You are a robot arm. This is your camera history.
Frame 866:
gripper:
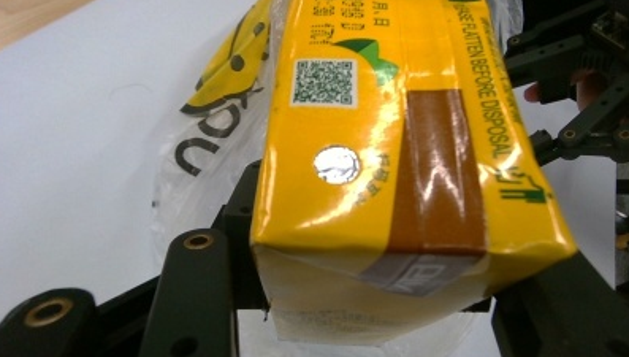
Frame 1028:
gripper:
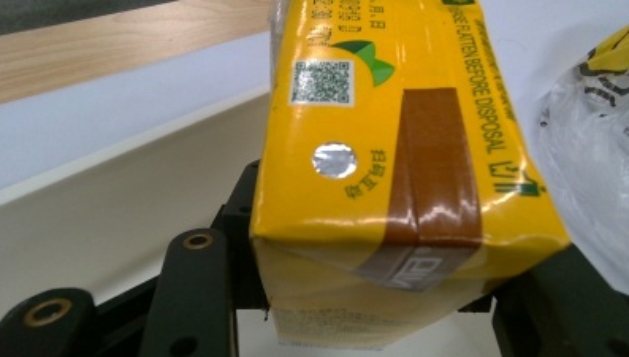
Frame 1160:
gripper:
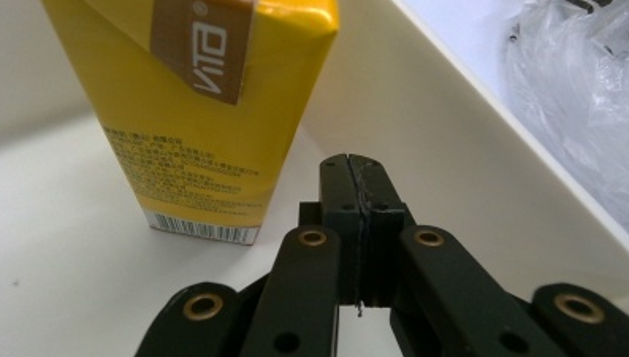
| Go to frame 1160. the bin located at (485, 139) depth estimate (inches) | 3.8 |
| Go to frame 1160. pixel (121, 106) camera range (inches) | 2.7 |
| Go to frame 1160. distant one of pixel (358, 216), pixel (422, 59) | pixel (422, 59) |
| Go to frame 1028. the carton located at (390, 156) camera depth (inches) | 2.4 |
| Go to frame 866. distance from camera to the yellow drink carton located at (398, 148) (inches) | 2.4 |
